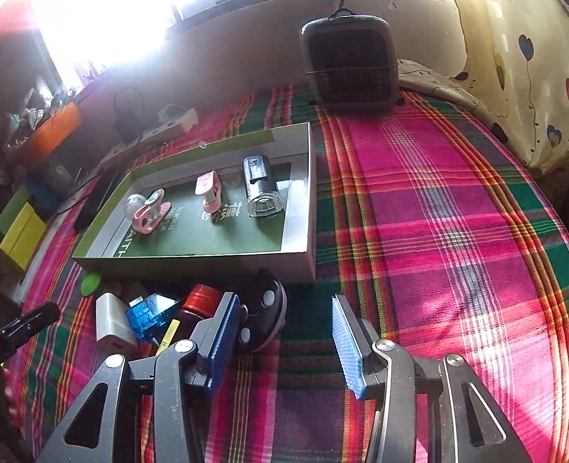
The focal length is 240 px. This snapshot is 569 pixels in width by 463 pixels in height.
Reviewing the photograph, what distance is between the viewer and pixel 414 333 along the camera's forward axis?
111 millimetres

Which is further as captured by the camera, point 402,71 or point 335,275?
point 402,71

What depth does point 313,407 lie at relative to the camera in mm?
101

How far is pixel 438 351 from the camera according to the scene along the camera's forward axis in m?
0.100

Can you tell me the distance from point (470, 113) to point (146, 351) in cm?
46.2

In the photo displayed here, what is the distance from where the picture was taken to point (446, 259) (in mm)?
132

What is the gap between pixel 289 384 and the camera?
11.2 cm

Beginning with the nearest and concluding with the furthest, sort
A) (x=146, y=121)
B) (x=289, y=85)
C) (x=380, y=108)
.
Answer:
(x=380, y=108)
(x=289, y=85)
(x=146, y=121)

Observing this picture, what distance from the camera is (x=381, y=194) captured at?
0.599ft

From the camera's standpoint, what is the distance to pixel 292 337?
0.130 m

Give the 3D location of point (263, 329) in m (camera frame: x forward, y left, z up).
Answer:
(0.115, 0.011, -0.049)

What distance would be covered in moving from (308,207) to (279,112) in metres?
0.263

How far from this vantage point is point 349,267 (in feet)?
0.489

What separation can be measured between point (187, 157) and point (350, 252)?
20.7 cm

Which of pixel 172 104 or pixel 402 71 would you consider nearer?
pixel 402 71

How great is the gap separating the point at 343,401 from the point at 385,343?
5.1cm

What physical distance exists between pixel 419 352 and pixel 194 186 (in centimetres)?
25.6

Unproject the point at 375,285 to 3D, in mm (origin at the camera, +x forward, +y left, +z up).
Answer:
(137, -55, -32)

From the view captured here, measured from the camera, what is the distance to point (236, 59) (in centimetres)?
39.2

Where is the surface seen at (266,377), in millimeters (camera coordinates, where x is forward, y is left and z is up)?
(118, 10, -81)

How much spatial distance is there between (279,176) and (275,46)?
0.336 meters

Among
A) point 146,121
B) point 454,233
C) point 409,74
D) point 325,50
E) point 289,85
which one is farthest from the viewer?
point 146,121

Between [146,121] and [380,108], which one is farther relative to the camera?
[146,121]
